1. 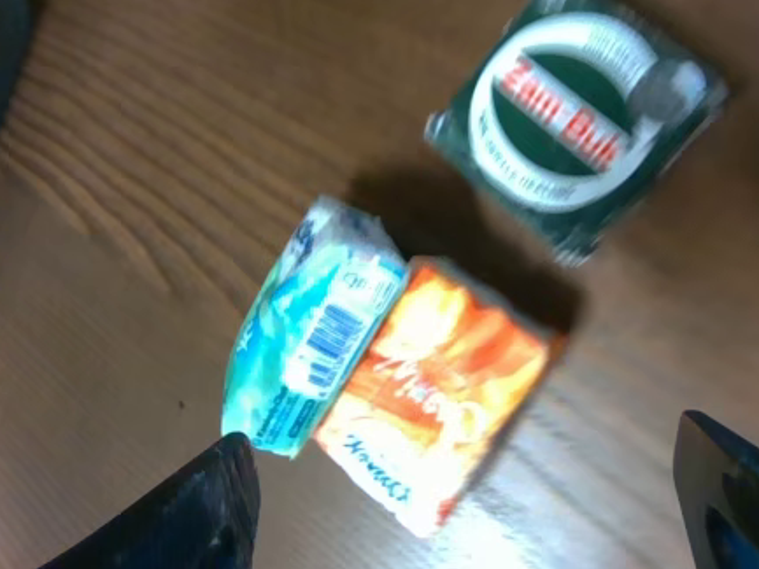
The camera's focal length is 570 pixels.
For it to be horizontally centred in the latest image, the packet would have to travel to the left.
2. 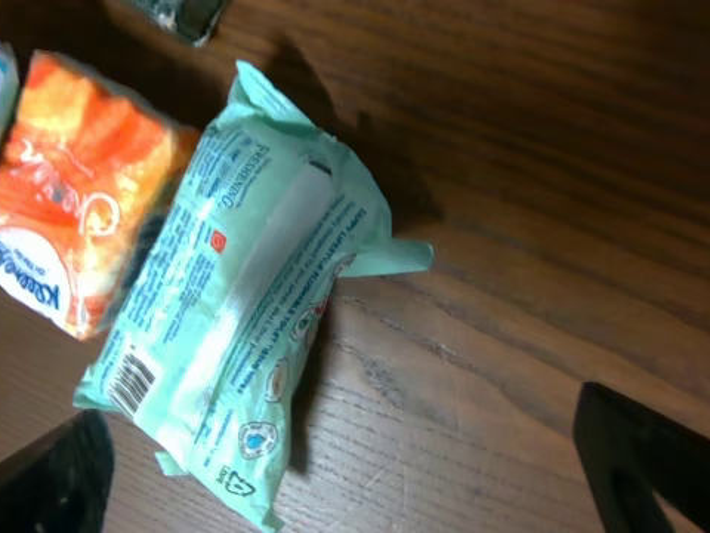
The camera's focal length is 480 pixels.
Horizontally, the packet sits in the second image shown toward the left.
